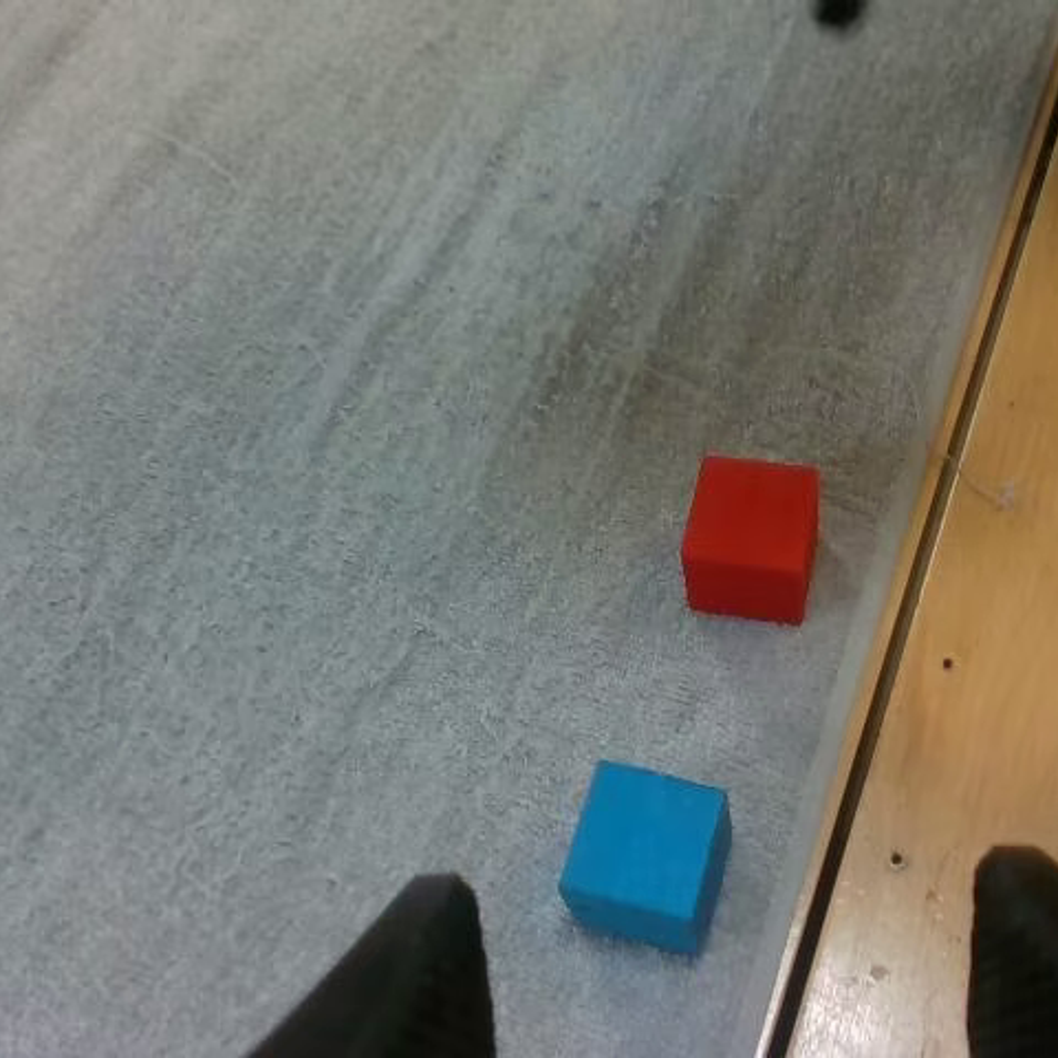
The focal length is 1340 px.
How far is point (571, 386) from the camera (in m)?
0.513
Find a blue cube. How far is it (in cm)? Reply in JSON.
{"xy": [646, 851], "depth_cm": 38.1}
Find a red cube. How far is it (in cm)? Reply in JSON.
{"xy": [752, 536], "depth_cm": 43.0}
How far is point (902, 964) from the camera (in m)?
0.399
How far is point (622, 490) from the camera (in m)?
0.488
